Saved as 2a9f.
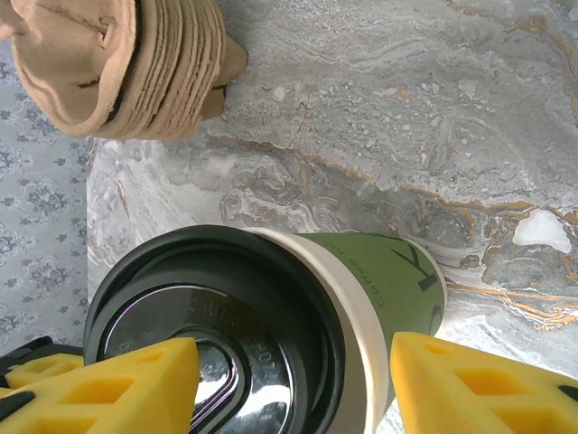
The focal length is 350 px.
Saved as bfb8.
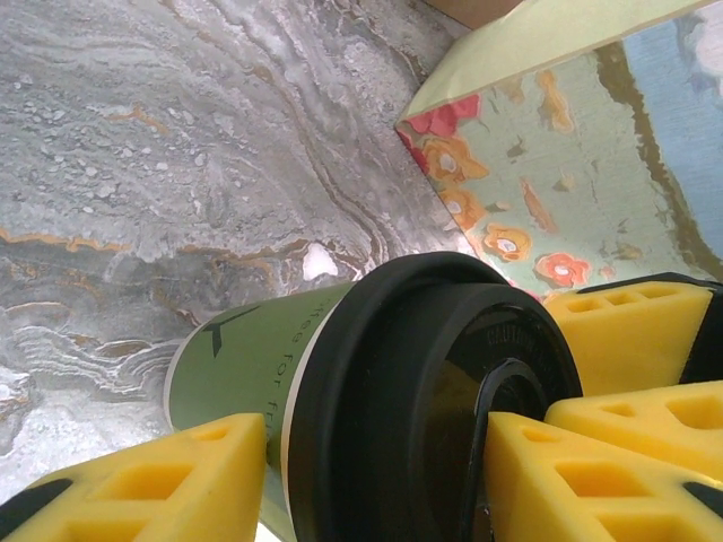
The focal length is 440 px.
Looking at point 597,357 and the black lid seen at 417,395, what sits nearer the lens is the black lid seen at 417,395.
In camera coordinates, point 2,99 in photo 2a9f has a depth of 18 inches.
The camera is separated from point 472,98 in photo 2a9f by 7 inches.
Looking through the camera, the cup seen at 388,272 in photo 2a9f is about 5 inches away.
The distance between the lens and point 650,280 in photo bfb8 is 6 inches.
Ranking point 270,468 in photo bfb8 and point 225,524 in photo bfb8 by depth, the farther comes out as point 270,468 in photo bfb8.
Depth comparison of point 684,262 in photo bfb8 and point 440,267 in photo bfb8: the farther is point 684,262 in photo bfb8.
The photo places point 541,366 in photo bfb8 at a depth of 4 inches.
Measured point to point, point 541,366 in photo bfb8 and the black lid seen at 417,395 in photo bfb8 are 2 inches apart.
